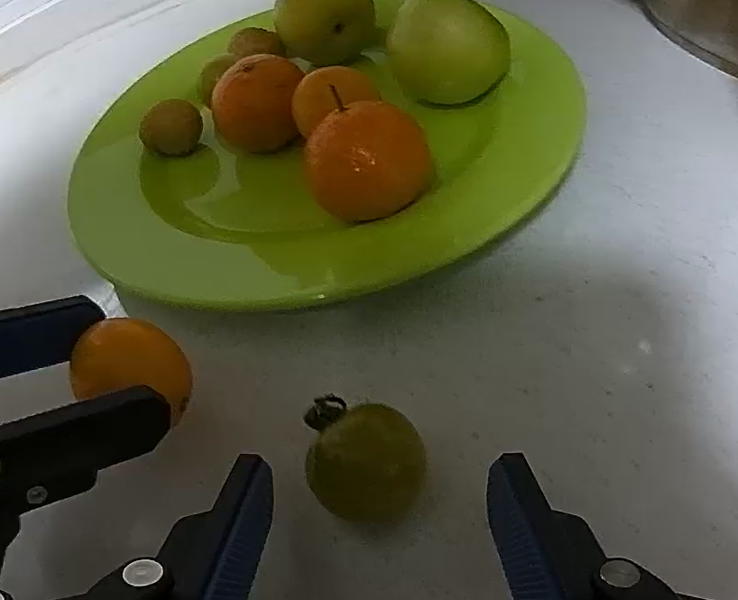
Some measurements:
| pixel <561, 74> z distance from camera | 0.20 meters |
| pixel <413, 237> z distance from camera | 0.16 meters |
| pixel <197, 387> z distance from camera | 0.16 meters |
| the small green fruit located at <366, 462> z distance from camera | 0.12 meters |
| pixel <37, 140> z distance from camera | 0.29 meters |
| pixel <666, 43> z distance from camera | 0.25 meters |
